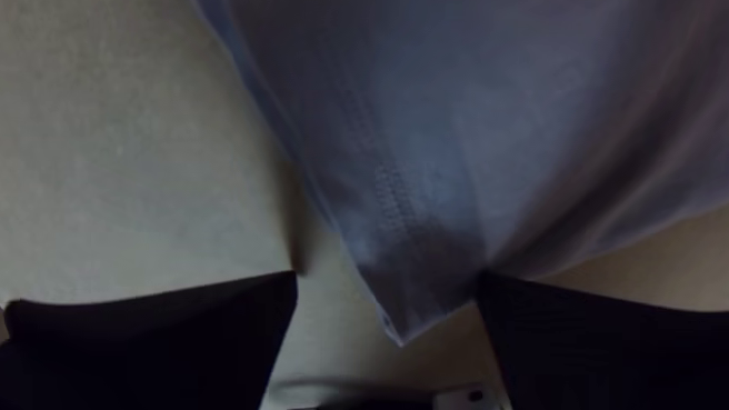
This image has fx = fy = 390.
From the camera, how far is the spot at pixel [156, 153]? A rough figure will do.
Answer:
around 97 millimeters
Judging from the image, how far is the spot at pixel [359, 179] from the spot at pixel [130, 136]? A rough figure will do.
Answer:
around 67 millimeters
The spot at pixel [118, 43] closer than 140 millimeters to the lens?
Answer:
yes
I need to know: is the spot at pixel [130, 136] nearer the camera than the spot at pixel [296, 35] is?
Answer:
no
